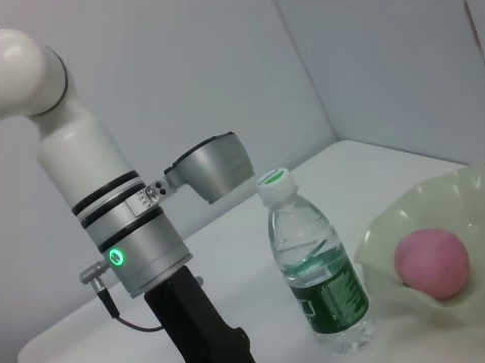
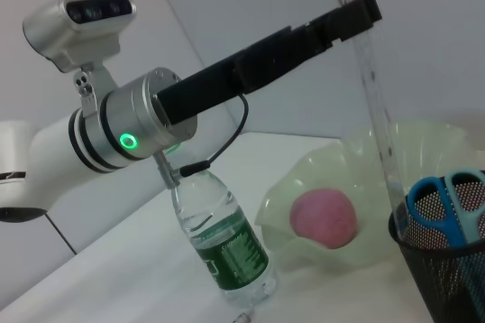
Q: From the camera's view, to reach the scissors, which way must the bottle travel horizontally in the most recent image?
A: right
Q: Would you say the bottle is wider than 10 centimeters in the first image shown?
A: no
